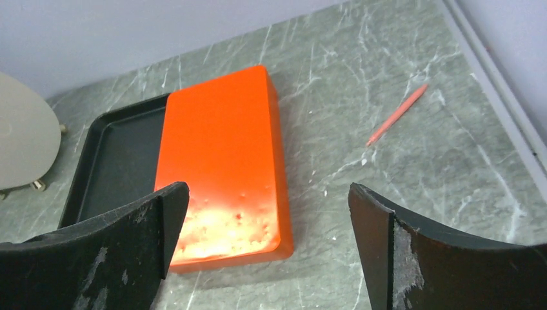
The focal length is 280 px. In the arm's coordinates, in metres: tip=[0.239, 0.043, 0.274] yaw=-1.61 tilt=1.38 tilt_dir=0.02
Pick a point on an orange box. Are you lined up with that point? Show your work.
Orange box: at (221, 148)
Where the gripper would land, going straight down: (338, 260)
Error right in the picture ≈ -0.153 m
Error up in the picture ≈ 0.160 m
Picture right, in the arm's axes = (cos(yaw), sin(yaw)) = (cos(-1.61), sin(-1.61)) = (-0.039, -0.999)
Picture up, in the arm's axes = (-sin(yaw), cos(yaw)) = (0.999, -0.039)
Move = error right * picture right + error up * picture up = -0.153 * (-0.039, -0.999) + 0.160 * (0.999, -0.039) = (0.166, 0.147) m
Goal = tip + move = (0.239, 0.043) + (0.166, 0.147) = (0.405, 0.190) m
Distance to move = sqrt(0.166^2 + 0.147^2) = 0.222 m
Lined up (within 0.02 m)? 0.222 >= 0.02, so no
